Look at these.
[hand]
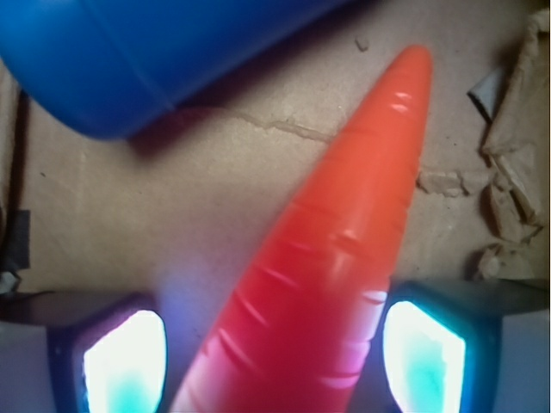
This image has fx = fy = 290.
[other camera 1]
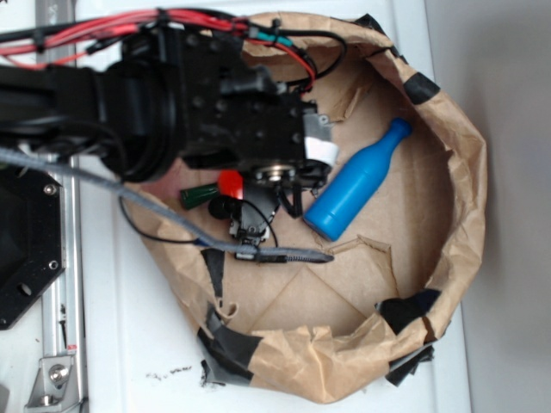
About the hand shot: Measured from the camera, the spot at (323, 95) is 7.7 centimetres away.
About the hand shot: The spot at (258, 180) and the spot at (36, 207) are 6.1 centimetres apart.
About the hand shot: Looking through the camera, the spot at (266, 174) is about 7.7 centimetres away.
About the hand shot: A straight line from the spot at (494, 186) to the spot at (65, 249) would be 11.9 centimetres long.
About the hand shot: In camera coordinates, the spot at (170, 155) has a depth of 7.6 centimetres.
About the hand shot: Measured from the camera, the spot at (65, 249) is 7.4 centimetres away.
